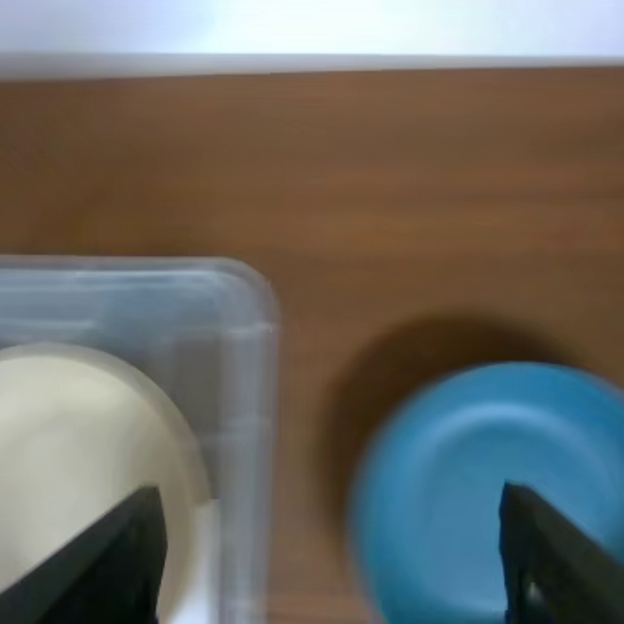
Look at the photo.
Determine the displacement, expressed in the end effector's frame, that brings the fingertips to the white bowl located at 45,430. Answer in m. Using the gripper's own axes, the move from the fingertips to the white bowl located at 45,430 is 0.177 m to the left, 0.148 m down and 0.220 m forward.
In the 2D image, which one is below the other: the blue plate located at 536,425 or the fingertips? In the 2D image, the fingertips are below the blue plate located at 536,425.
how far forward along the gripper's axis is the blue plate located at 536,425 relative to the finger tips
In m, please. 0.238 m or so.
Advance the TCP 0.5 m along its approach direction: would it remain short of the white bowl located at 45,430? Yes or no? No.
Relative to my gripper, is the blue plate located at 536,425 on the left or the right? Right for the blue plate located at 536,425.
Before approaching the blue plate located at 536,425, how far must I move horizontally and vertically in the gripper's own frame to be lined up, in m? Move 0.142 m to the right and 0.154 m down.
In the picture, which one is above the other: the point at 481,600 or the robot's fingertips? The robot's fingertips appear above the point at 481,600 in the picture.
